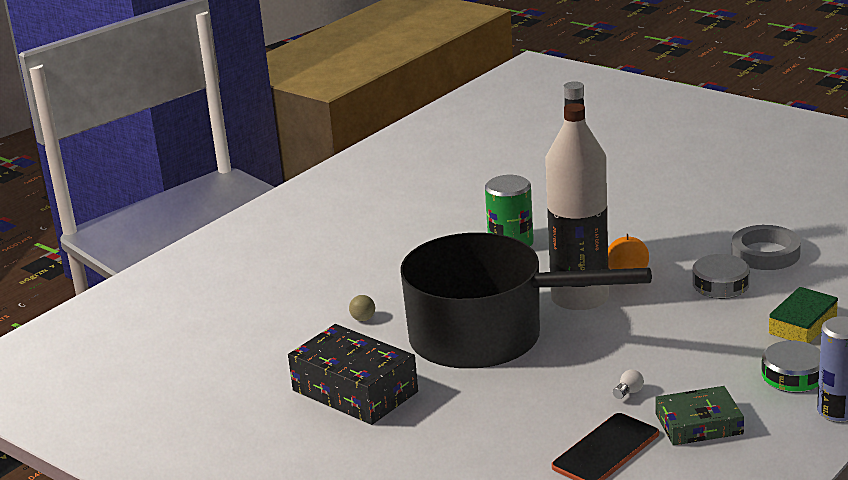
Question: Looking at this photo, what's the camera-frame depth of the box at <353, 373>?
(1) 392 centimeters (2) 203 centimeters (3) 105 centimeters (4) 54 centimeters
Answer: 2

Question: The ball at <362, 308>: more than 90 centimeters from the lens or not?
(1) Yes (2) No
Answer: 1

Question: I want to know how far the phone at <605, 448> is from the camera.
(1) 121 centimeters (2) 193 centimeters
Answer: 2

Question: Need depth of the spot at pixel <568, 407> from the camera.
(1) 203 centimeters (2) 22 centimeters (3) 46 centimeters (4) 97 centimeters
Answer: 1

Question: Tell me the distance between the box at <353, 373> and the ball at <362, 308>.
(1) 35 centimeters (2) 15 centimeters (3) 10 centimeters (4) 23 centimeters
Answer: 4

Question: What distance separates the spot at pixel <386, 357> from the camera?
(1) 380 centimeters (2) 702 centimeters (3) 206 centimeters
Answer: 3

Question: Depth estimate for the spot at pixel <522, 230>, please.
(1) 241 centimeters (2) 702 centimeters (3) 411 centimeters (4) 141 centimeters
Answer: 1

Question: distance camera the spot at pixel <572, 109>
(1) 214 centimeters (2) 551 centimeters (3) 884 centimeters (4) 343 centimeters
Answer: 1

